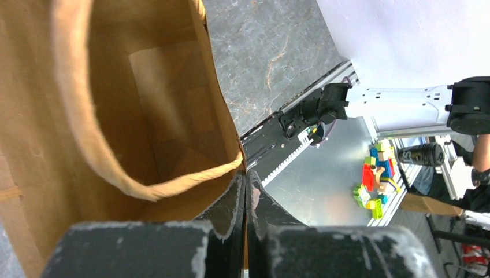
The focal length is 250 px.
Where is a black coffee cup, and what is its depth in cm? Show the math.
Position in the image: (424, 154)
Endpoints: (421, 145), (421, 165)
Apparent size = 165 − 145 = 20 px
Actual size ≈ 7.4 cm
Distance from the camera = focal length × actual size / apparent size = 250 × 7.4 / 20 = 92.5 cm
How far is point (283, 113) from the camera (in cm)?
66.3
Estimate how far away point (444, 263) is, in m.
2.815
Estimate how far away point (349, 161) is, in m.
0.820
